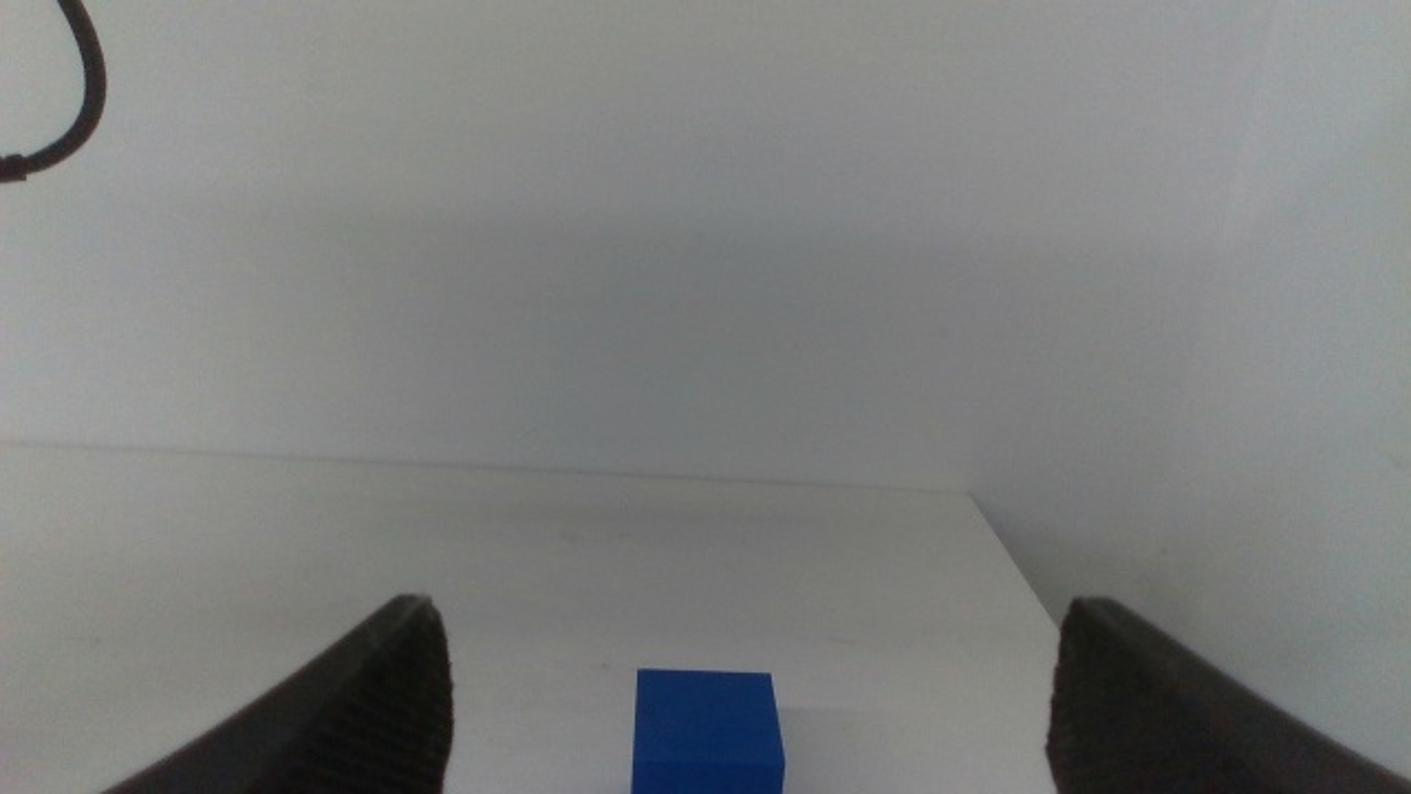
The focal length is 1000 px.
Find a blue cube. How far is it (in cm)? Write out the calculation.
Location: (708, 742)
Endpoints: (636, 732), (779, 732)
Apparent size = 779 - 636 = 143 px
True size: about 4.9 cm
Distance from the camera = focal length * true size / apparent size = 1000 * 4.9 / 143 = 34.3 cm
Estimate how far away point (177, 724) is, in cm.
39.7
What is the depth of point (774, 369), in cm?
65.6
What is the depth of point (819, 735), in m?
0.420
